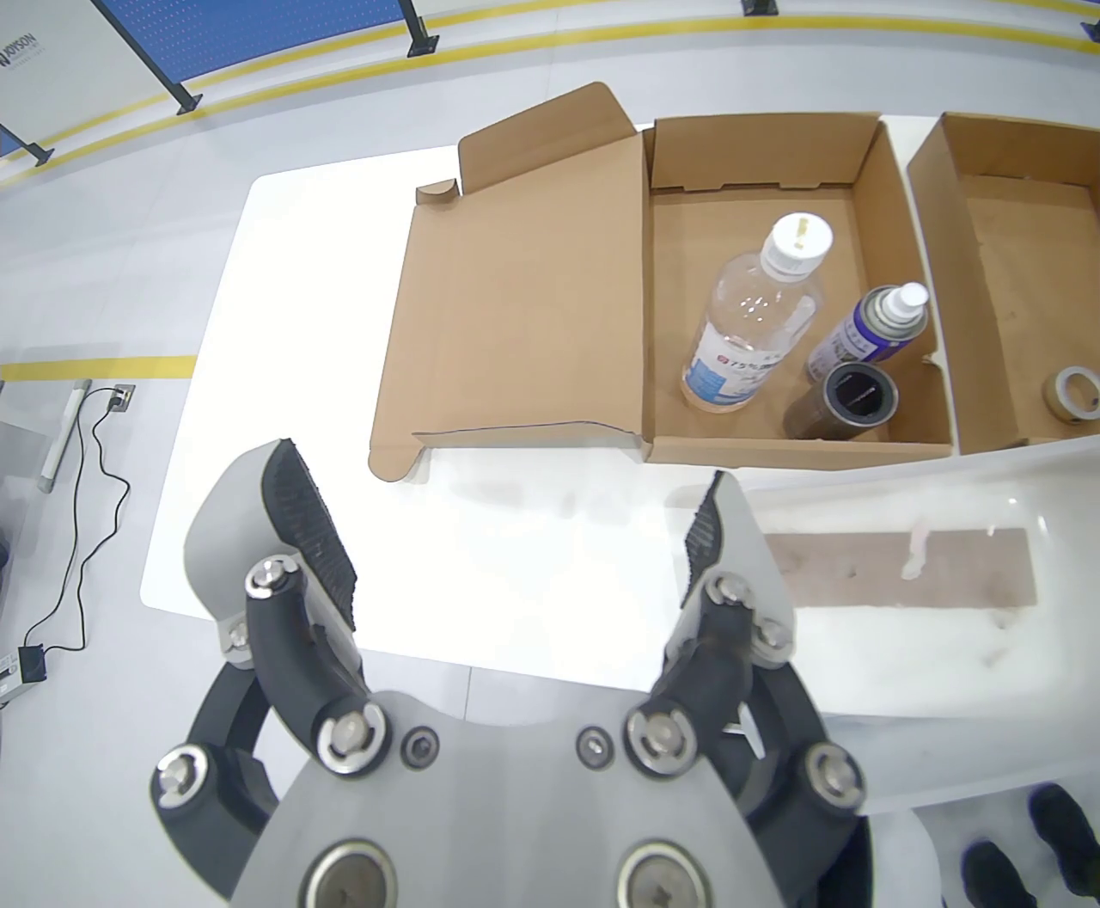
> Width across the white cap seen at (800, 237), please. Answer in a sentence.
It's about 2.9 cm across.
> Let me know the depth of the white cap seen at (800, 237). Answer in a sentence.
I'd estimate 20.2 cm.
